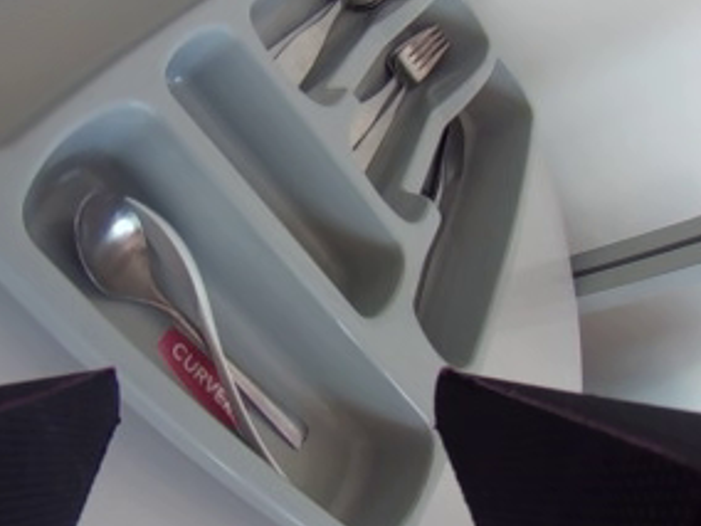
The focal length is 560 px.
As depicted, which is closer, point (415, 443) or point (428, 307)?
point (415, 443)

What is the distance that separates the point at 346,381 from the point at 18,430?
0.163 metres

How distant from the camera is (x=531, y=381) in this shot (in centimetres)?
42.0

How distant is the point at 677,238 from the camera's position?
52.0cm

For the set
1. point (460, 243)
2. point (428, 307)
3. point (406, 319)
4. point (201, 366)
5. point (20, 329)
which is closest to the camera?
point (20, 329)

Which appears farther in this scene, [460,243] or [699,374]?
[699,374]

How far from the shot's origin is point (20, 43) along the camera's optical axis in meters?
0.166

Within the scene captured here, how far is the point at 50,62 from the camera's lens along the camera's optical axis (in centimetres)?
17.4

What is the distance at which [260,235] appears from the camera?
7.14 inches

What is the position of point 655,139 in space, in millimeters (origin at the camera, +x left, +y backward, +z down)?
(-424, -680, -162)

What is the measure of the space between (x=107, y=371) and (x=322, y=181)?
139 millimetres

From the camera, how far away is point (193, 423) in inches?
6.03

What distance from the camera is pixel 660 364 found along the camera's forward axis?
91.6cm

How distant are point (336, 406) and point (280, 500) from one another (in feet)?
0.212

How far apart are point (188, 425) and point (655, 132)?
2.402ft

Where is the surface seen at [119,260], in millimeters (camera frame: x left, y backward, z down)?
(74, -171, 0)

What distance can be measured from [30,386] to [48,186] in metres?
0.111

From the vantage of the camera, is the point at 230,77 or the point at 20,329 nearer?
the point at 20,329

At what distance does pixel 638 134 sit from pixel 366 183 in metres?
0.620

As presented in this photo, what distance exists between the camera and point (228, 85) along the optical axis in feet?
0.654

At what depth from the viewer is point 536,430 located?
7.3 centimetres

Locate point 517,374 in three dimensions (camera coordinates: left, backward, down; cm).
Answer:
(-12.5, -40.1, 8.3)

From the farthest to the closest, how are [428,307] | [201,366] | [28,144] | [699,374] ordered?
[699,374] > [428,307] > [201,366] > [28,144]
